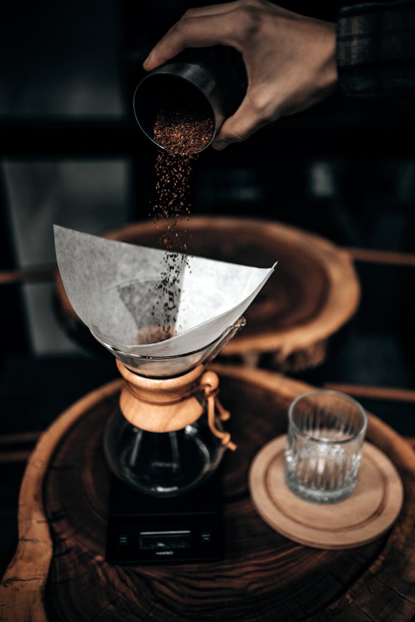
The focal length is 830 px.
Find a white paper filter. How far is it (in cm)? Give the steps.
Pixel: (141, 298)
Opposite edges: (61, 275), (244, 309)
Apparent size = √((244 − 61)² + (309 − 275)²) = 186 px
Real size ≈ 18.4 cm
Depth = focal length × real size / apparent size = 830 × 18.4 / 186 = 82.1 cm
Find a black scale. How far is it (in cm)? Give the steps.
Pixel: (165, 526)
Opposite edges: (108, 529), (221, 521)
Apparent size = √((221 − 108)² + (529 − 521)²) = 113 px
Real size ≈ 10.3 cm
Depth = focal length × real size / apparent size = 830 × 10.3 / 113 = 75.7 cm
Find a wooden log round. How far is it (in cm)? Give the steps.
Pixel: (284, 296)
Opposite edges: (58, 273), (356, 303)
Apparent size = √((356 − 58)² + (303 − 273)²) = 300 px
Real size ≈ 42.5 cm
Depth = focal length × real size / apparent size = 830 × 42.5 / 300 = 117.6 cm
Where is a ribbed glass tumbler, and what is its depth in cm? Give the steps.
Pixel: (323, 445)
Opposite edges: (318, 502), (328, 391)
Apparent size = √((328 − 318)² + (502 − 391)²) = 111 px
Real size ≈ 10.8 cm
Depth = focal length × real size / apparent size = 830 × 10.8 / 111 = 80.8 cm
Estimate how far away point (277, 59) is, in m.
0.774
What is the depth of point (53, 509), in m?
0.791
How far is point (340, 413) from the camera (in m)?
0.829
